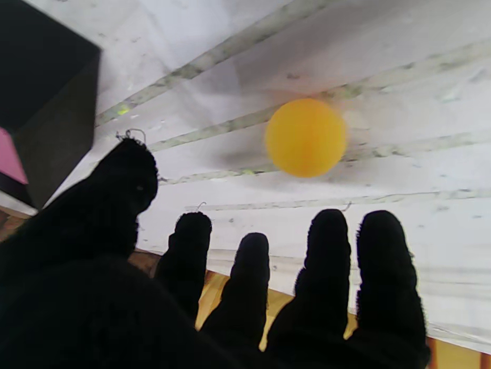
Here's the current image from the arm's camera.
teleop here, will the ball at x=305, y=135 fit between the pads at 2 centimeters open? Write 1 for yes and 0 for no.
0
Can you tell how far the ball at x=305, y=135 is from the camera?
13.6 centimeters
